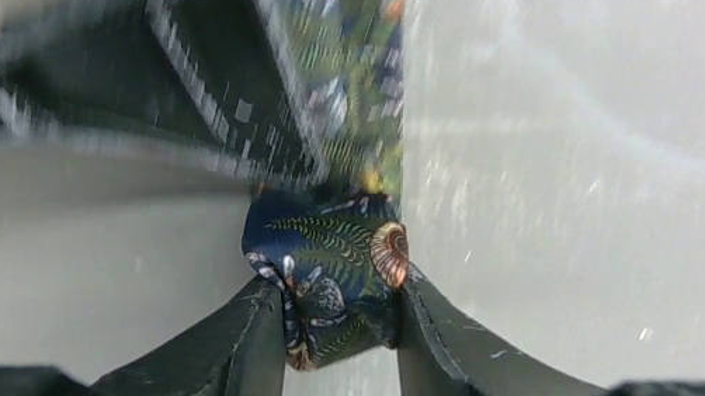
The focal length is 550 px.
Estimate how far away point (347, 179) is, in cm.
16.5
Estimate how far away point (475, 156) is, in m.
0.187
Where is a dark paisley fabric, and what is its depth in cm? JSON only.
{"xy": [334, 257], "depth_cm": 12.6}
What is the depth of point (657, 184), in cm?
19.1
